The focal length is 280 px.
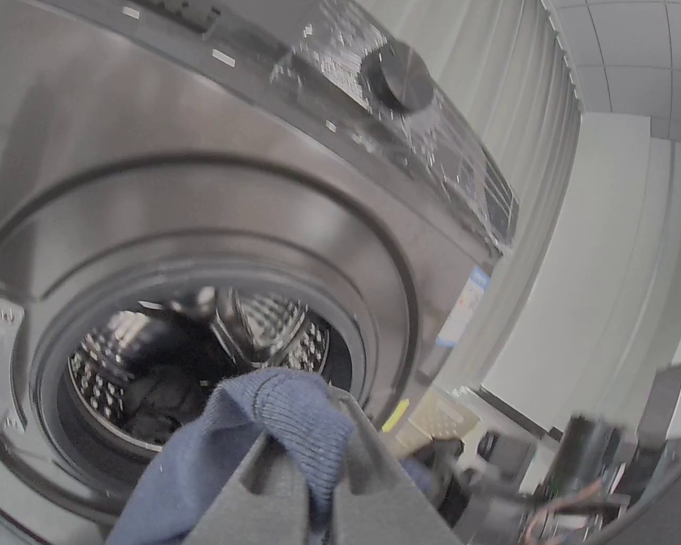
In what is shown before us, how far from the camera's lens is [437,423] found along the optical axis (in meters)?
0.917

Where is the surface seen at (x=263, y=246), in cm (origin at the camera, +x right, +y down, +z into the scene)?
(-5.5, -1.8, 19.0)

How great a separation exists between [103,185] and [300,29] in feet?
0.501

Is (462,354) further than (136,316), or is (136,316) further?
(462,354)

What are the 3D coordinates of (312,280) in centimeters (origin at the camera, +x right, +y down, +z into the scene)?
(-2.2, 0.6, 21.8)

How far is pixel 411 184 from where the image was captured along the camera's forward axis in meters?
0.226

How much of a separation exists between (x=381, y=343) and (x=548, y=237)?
2.452 m

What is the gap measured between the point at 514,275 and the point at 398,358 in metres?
1.856

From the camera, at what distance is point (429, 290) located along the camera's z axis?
29.8 cm

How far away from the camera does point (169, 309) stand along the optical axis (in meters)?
0.436

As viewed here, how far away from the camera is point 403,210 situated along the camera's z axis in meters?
0.233

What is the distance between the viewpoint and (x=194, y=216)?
0.157 meters

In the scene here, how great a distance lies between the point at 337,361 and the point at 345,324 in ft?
0.253

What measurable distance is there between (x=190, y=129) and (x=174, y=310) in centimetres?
40.7

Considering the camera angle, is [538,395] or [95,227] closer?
[95,227]

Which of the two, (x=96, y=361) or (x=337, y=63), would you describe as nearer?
(x=337, y=63)

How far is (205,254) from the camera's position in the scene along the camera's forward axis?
16.7cm

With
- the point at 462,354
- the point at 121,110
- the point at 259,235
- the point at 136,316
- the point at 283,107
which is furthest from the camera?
the point at 462,354

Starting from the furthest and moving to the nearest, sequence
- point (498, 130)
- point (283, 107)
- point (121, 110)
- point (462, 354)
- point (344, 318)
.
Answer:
point (462, 354) > point (498, 130) > point (344, 318) > point (283, 107) > point (121, 110)

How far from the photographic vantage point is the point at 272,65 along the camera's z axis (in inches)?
5.24

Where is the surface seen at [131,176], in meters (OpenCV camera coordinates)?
(-0.120, -0.054, 0.126)

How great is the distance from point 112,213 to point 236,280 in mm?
91

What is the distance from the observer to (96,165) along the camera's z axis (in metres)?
0.109
